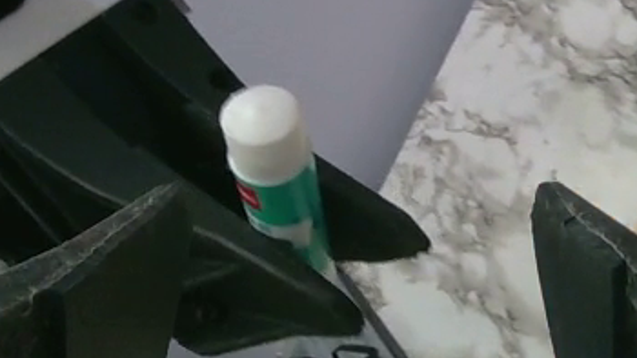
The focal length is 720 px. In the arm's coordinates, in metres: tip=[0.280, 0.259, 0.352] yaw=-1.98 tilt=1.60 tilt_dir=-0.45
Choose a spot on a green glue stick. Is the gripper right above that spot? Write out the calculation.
Green glue stick: pixel (266, 137)
Going straight down, the gripper lands: below the picture
Offset right in the picture: about -0.009 m
Offset up in the picture: about 0.013 m
Picture right, in the arm's axes = (cos(yaw), sin(yaw)) = (cos(-1.98), sin(-1.98)) = (-0.398, -0.917)
Picture up, in the arm's axes = (-sin(yaw), cos(yaw)) = (0.917, -0.398)
Move = offset right * picture right + offset up * picture up = -0.009 * (-0.398, -0.917) + 0.013 * (0.917, -0.398) = (0.016, 0.003) m
Goal = tip + move = (0.280, 0.259) + (0.016, 0.003) = (0.296, 0.262) m
Distance to move = sqrt(0.016^2 + 0.003^2) = 0.016 m
Lined up (within 0.02 m)? 0.016 < 0.02, so yes
